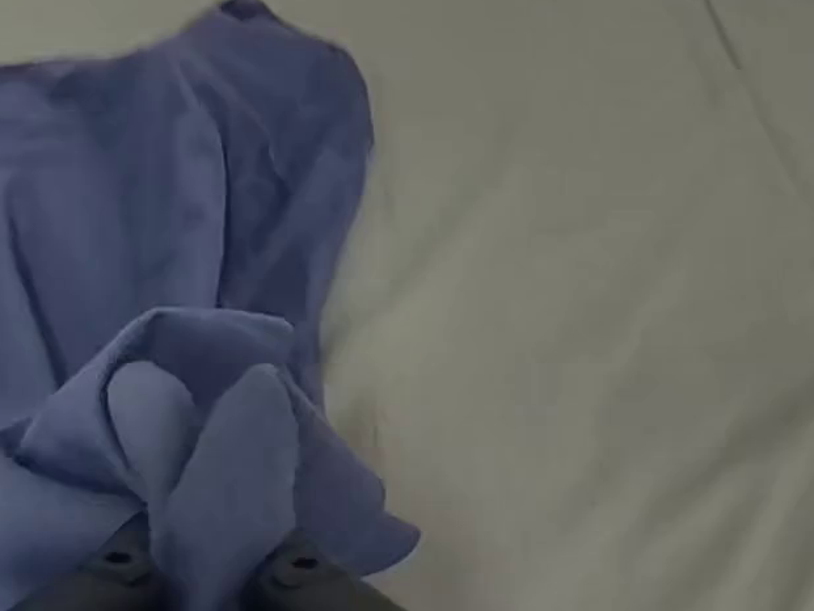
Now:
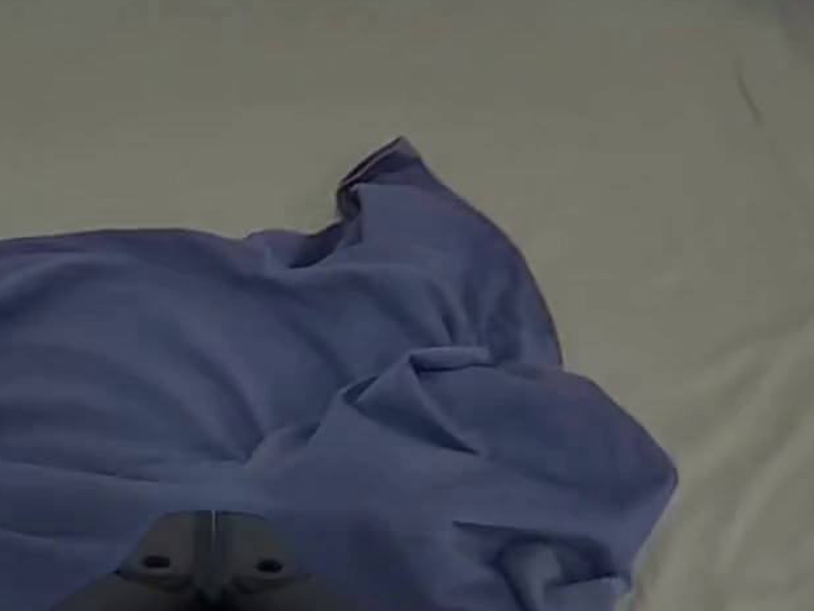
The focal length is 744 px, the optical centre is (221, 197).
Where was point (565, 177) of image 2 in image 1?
[463, 175]
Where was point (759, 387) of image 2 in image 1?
[743, 528]
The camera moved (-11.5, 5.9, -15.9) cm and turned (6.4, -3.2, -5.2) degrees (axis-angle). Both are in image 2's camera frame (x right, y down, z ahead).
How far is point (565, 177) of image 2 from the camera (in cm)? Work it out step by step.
Match in image 1: (463, 175)
Lens distortion: too large to triangulate
Depth ≈ 53.4 cm
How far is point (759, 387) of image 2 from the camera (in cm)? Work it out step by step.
Match in image 1: (743, 528)
Lens distortion: too large to triangulate
Depth ≈ 35.5 cm
